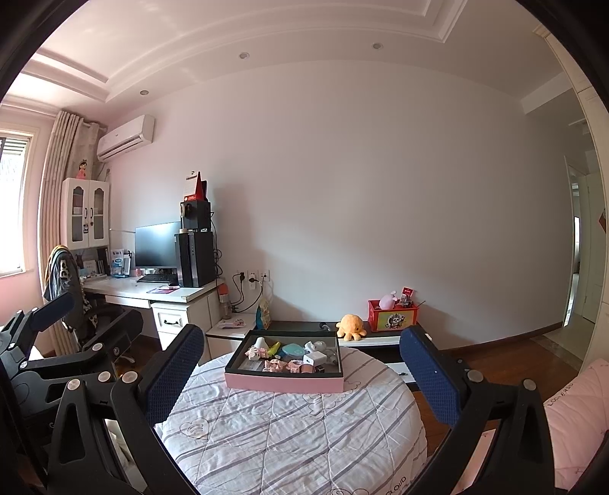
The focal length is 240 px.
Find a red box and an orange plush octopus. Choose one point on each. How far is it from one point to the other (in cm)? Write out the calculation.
Red box: pixel (392, 316), depth ≈ 140.6 cm
Orange plush octopus: pixel (352, 326), depth ≈ 135.8 cm
Gap in the image plane ≈ 28.2 cm
Depth gap = 140.6 − 135.8 = 4.8 cm
Distance = √(gap in the image plane² + depth gap²) = √(28.2² + 4.8²) = 28.6 cm
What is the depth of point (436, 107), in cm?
139.3
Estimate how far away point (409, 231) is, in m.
1.54
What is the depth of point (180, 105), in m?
1.63
